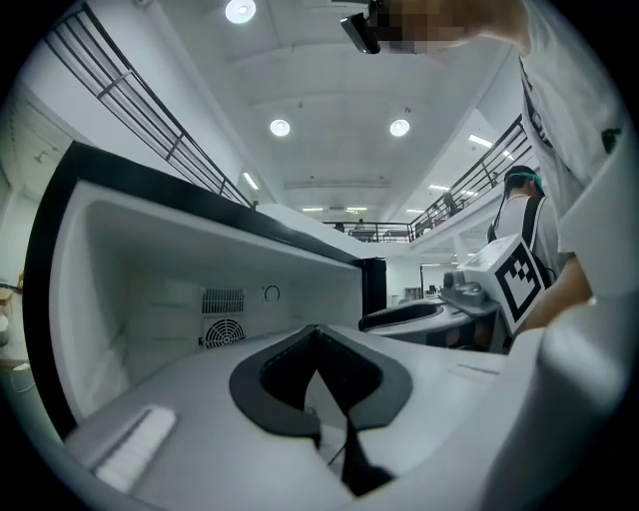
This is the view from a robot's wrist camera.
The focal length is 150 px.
<question>Pixel x=405, y=124 is how far from the camera (metres)? Leave out the unit.</question>
<answer>2.88</answer>
<question>Report the depth value at pixel x=191, y=209. (in metres) Leave out the unit.</question>
<answer>0.09</answer>
<question>Roughly how far is pixel x=273, y=294 from pixel x=362, y=113 in the actual scene (metres)? Leave out the unit.</question>
<answer>5.42</answer>
<question>Depth check: which is nearer the camera, pixel x=273, y=294 or pixel x=349, y=196?</question>
<answer>pixel x=273, y=294</answer>
<question>Camera distance of pixel x=285, y=200 (metres)? Leave out the unit.</question>
<answer>7.72</answer>
<question>Estimate the distance between the camera and pixel x=349, y=206. (in metres) Leave out the unit.</question>
<answer>8.33</answer>
